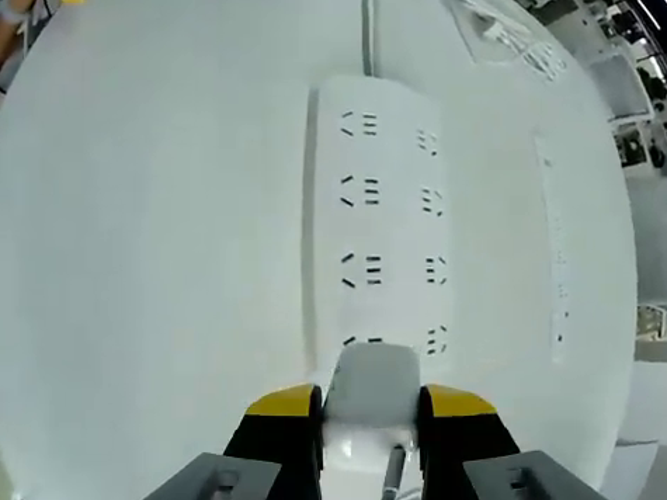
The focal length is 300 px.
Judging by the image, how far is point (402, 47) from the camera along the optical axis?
224mm

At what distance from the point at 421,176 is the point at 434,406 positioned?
135 mm

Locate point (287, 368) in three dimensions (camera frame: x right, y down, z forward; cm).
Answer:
(-2.8, 6.8, 16.1)

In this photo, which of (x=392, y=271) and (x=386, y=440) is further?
(x=392, y=271)

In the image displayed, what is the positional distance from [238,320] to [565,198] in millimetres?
403

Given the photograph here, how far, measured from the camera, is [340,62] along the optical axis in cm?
19.8

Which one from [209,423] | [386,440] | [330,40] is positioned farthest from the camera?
[330,40]

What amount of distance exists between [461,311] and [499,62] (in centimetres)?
32.8

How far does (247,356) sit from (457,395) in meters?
0.113

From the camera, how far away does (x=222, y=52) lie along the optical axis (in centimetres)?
16.5

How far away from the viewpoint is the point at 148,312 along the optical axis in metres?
0.138

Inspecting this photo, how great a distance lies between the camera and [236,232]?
0.160 meters

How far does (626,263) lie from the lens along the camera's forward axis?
1.409 feet

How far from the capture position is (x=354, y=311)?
15.2 centimetres

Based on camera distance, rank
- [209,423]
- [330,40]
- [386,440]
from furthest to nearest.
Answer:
[330,40] > [209,423] > [386,440]

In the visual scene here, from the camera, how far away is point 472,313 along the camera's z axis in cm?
21.6

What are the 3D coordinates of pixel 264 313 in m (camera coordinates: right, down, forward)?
(-0.039, 0.035, 0.161)

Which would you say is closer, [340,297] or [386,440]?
[386,440]

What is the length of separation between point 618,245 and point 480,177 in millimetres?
487

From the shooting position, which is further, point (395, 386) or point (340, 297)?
point (340, 297)

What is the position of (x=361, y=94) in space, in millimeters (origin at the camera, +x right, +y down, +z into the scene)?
(15, -99, 170)

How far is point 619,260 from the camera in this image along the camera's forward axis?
15.75 inches

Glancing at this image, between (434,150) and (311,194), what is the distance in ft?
0.291
